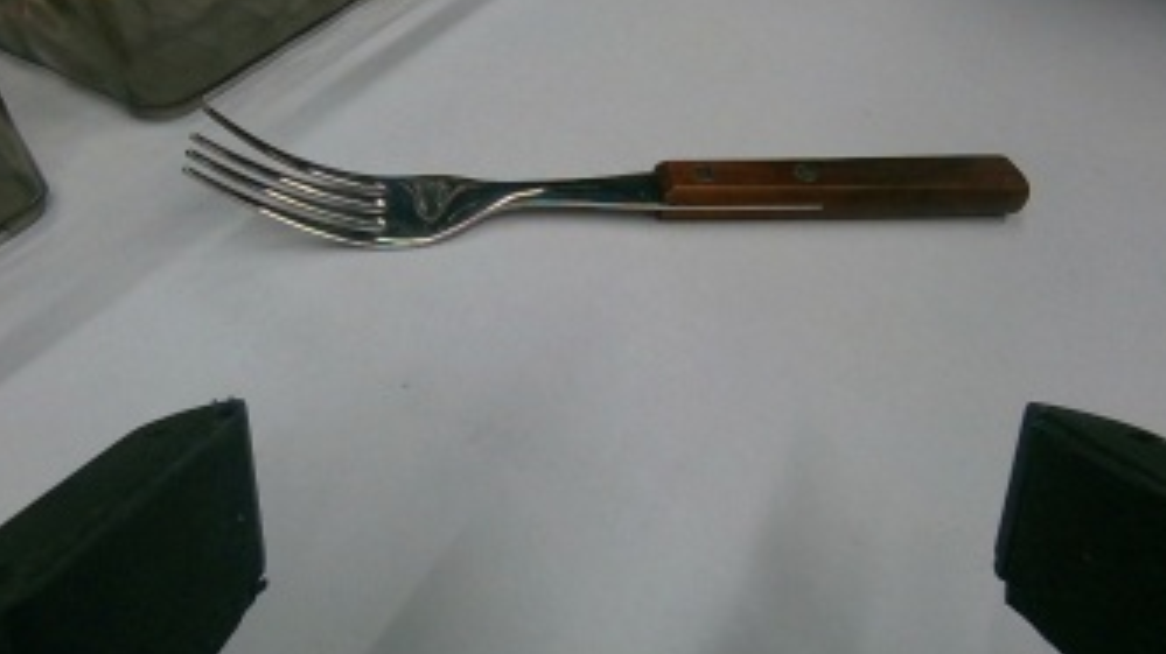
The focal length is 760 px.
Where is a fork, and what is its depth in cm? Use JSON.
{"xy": [607, 187], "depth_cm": 18.6}
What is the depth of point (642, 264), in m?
0.179
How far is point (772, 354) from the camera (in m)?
0.166
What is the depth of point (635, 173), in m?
0.188
